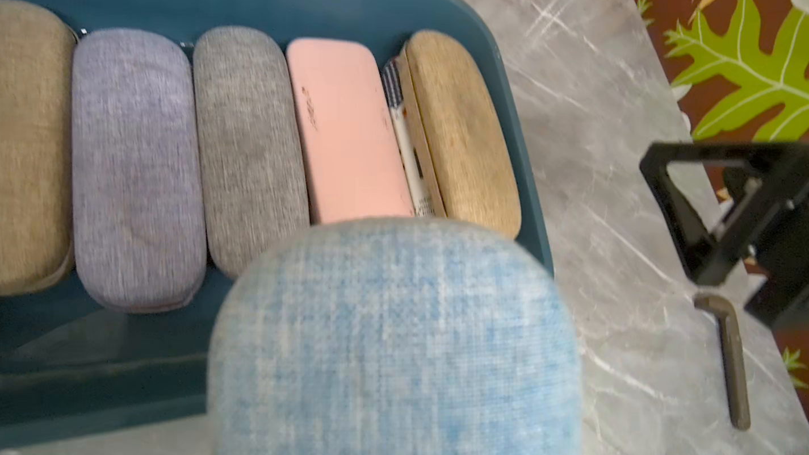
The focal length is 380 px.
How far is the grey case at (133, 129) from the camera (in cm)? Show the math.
True span ≈ 15.9 cm
Opposite edges: (129, 29), (143, 312)
Span in the image = √((143 - 129)² + (312 - 29)²) = 283 px
Depth = focal length · true span / span in the image = 380 · 15.9 / 283 = 21.3 cm
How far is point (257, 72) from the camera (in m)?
0.244
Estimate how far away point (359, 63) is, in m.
0.286
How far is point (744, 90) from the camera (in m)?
0.487
